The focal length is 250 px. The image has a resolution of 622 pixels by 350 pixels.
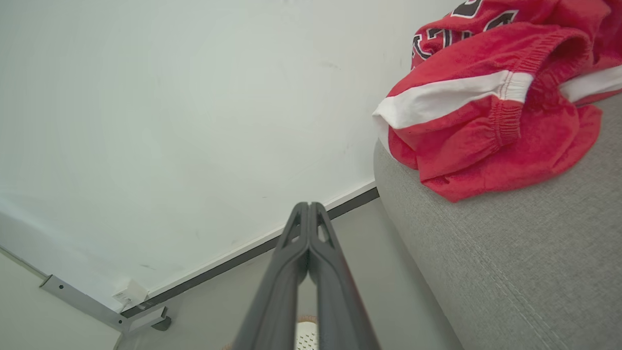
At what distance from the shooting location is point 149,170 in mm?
710

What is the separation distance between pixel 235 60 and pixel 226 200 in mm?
402

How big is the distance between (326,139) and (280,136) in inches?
5.08

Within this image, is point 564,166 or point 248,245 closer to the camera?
point 564,166

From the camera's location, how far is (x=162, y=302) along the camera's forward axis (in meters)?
0.96

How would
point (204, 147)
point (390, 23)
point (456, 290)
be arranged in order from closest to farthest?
point (456, 290) < point (390, 23) < point (204, 147)

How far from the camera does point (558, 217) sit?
16.7 centimetres

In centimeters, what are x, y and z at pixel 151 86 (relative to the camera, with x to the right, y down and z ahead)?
(-39.1, -21.5, 61.0)

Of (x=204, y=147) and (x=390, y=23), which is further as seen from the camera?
(x=204, y=147)

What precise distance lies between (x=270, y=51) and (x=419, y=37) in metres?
0.41

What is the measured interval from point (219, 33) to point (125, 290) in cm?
94.5

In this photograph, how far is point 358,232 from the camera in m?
0.75

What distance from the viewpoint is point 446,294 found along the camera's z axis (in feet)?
0.80

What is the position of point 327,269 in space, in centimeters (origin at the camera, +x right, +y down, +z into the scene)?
(0.5, 2.7, 6.9)

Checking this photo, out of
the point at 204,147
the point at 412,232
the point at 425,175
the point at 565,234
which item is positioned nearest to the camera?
the point at 565,234

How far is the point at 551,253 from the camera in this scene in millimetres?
158

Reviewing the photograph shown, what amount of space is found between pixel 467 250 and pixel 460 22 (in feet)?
0.69

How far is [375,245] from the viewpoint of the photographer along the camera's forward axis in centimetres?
67.2

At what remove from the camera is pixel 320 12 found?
566 mm

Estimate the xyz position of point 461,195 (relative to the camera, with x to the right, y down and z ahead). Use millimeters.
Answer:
(139, 19, 227)

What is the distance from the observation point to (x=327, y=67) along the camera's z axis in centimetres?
61.9

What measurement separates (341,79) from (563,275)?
0.58 metres

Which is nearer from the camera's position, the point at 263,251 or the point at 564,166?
the point at 564,166
